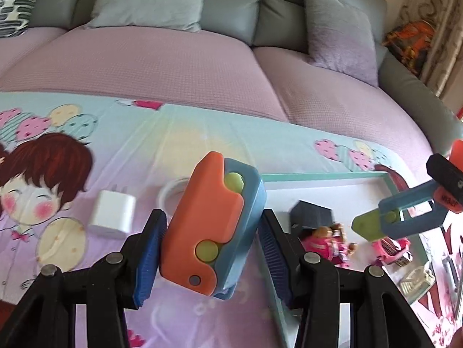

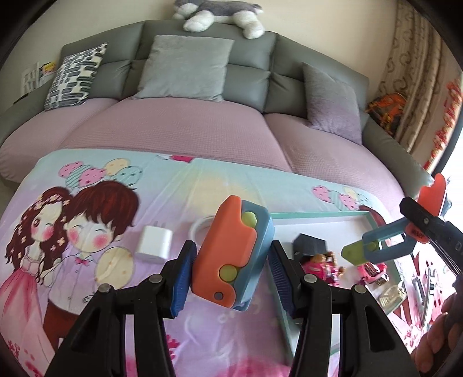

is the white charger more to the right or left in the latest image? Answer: left
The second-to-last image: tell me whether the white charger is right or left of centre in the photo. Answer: left
